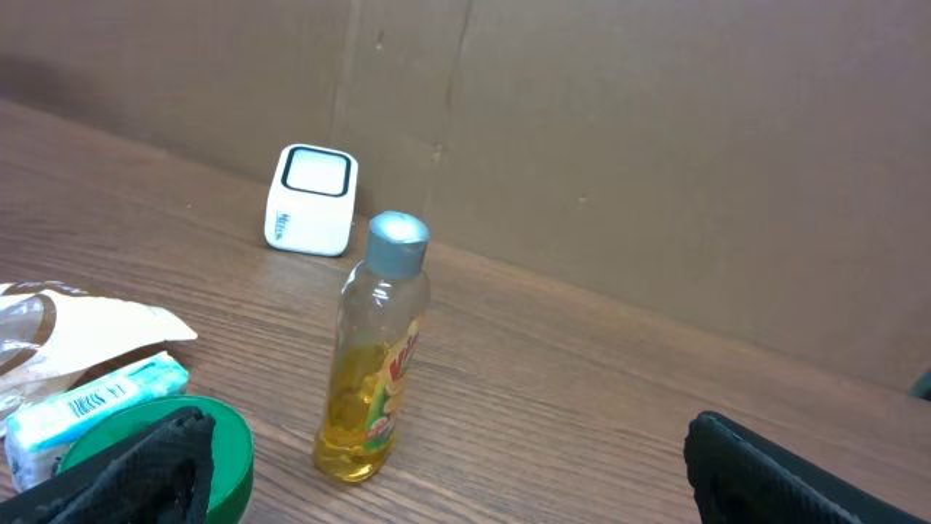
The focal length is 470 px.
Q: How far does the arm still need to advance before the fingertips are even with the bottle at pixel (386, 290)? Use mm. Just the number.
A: 139
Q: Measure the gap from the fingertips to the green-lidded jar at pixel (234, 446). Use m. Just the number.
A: 0.142
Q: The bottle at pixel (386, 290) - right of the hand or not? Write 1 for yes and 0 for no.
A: 0
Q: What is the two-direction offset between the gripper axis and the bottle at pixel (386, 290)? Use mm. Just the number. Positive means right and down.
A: -39, 42
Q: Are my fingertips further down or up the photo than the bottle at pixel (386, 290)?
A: down
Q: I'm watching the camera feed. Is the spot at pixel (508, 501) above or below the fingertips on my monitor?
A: below
